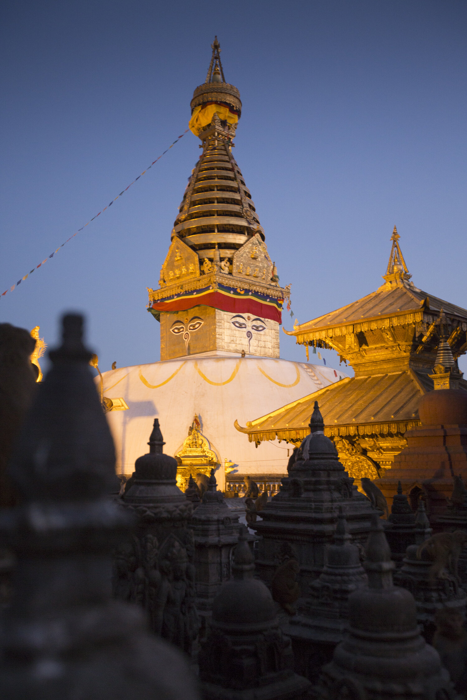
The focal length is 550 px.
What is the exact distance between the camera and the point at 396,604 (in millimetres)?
2406

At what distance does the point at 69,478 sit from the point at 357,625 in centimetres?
178

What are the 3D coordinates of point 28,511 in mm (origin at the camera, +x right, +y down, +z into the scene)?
(-451, 357, 1218)

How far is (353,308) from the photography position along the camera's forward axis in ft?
43.5

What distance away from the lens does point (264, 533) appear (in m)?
6.00

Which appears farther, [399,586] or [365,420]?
[365,420]

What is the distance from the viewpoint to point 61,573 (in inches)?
47.7

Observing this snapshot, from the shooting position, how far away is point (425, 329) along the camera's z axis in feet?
37.7

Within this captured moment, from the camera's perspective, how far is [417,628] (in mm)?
2406

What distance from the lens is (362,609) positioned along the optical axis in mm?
2451

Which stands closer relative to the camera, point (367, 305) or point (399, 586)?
point (399, 586)

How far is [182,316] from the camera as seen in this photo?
25.0 m

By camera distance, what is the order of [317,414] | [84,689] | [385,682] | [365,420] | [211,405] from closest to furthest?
[84,689], [385,682], [317,414], [365,420], [211,405]

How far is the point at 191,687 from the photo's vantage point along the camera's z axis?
124 cm

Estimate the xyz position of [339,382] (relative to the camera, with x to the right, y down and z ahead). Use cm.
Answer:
(259, 79, 1347)

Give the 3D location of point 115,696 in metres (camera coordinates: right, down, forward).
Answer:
(-0.24, 0.70, 1.12)

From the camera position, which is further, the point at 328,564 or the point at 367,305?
the point at 367,305

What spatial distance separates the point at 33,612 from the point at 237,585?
2.38 metres

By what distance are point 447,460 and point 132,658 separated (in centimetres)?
746

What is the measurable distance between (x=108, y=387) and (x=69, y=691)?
22007 millimetres

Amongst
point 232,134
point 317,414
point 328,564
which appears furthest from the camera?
point 232,134

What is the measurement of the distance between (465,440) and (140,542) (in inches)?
227

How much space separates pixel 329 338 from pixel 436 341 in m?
2.41
